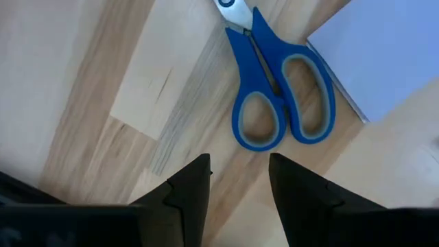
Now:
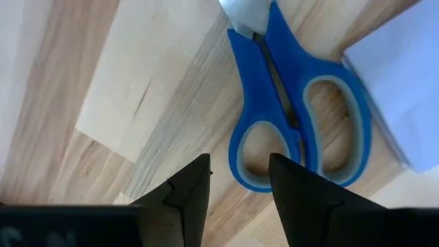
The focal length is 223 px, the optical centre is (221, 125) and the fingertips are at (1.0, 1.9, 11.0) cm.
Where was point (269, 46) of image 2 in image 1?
[255, 38]
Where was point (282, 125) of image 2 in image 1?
[270, 95]
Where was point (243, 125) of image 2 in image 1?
[241, 97]
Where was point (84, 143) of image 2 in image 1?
[116, 126]
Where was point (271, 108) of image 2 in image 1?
[261, 82]
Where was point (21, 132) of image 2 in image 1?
[64, 124]
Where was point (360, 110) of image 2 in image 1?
[324, 80]
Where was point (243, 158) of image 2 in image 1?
[243, 124]
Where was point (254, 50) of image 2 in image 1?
[245, 41]
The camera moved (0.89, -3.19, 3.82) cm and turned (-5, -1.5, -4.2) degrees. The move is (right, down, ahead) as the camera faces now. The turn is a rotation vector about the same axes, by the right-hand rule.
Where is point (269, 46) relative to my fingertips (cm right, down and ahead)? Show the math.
Match in image 1: (255, 38)
Lens distortion: small
Corrected for the turn = (255, 38) rotated by (5, 1.5, 4.2) degrees = (270, 17)
Shift in y = 17 - 46 = -29 px
Pixels from centre = 17 - 125 = -108 px
Depth = (focal length · move down - pixels from centre · move ahead) / shift = (223 · (-3.19) - (-108) · 3.82) / (-29) = (-711.37 - (-412.56)) / (-29) = -298.81 / (-29) = 10.3 cm
Right of the camera = (x - centre x) · depth / focal length = (269 - 221) · 10.3 / 223 = 2.2 cm
Down from the camera = (y - centre y) · depth / focal length = (46 - 125) · 10.3 / 223 = -3.6 cm
Offset = (right, down, depth) - fingertips = (2.2, -3.6, 10.3) - (1.0, 1.9, 11.0) = (1.2, -5.5, -0.7) cm
Between the fingers? no
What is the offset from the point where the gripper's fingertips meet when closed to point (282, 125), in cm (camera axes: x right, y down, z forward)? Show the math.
Match in image 1: (270, 95)
Lens distortion: small
Corrected for the turn = (270, 95) rotated by (5, 1.5, 4.2) degrees = (280, 79)
Shift in y = 79 - 125 = -46 px
Pixels from centre = 79 - 125 = -46 px
Depth = (focal length · move down - pixels from centre · move ahead) / shift = (223 · (-3.19) - (-46) · 3.82) / (-46) = (-711.37 - (-175.72)) / (-46) = -535.65 / (-46) = 11.6 cm
Right of the camera = (x - centre x) · depth / focal length = (282 - 221) · 11.6 / 223 = 3.2 cm
Down from the camera = (y - centre y) · depth / focal length = (125 - 125) · 11.6 / 223 = 0.0 cm
Offset = (right, down, depth) - fingertips = (3.2, 0.0, 11.6) - (1.0, 1.9, 11.0) = (2.2, -1.9, 0.6) cm
Between the fingers? maybe
